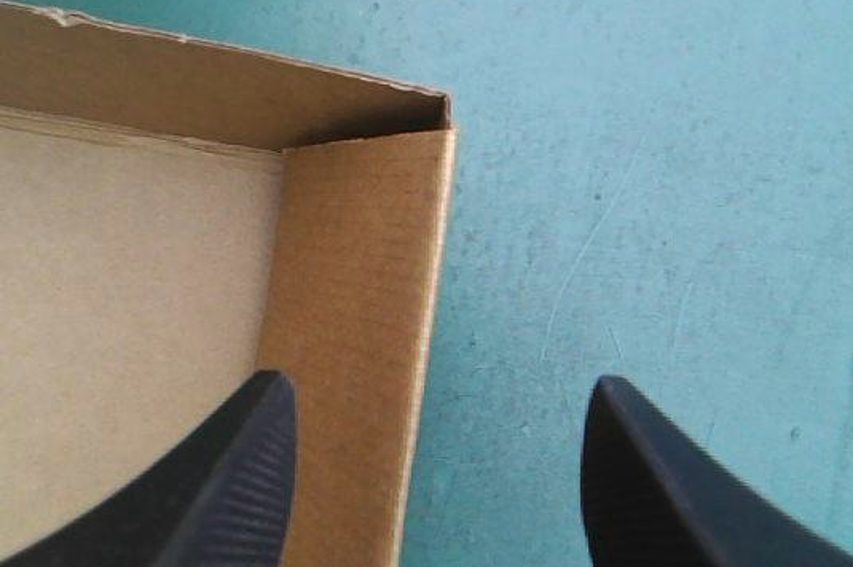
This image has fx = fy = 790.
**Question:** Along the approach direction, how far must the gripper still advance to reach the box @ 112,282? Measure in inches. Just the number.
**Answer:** 6.2

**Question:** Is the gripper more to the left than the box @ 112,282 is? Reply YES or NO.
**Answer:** NO.

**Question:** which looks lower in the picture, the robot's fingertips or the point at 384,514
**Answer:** The point at 384,514.

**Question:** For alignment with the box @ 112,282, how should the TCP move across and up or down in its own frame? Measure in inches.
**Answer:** 4.6 to the left, then 1.9 down

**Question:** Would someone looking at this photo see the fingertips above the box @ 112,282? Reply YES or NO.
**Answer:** NO.

